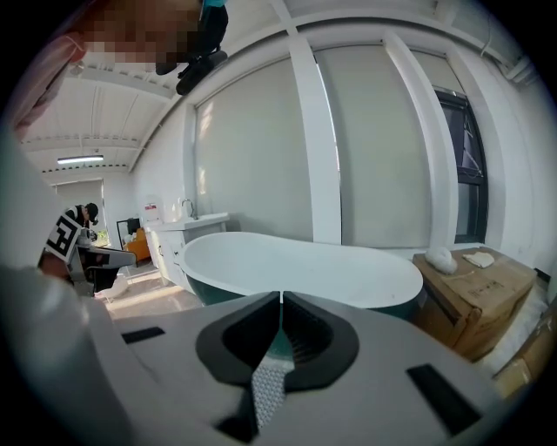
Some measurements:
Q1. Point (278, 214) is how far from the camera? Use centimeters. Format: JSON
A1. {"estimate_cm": 122.3}

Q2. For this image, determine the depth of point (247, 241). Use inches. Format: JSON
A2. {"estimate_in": 42.0}

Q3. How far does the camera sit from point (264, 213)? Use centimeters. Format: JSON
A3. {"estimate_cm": 127.8}

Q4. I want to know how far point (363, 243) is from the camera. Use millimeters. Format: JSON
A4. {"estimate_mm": 974}

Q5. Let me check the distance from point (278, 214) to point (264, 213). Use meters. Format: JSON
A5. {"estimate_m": 0.148}

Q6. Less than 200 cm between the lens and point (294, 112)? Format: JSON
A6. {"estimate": true}

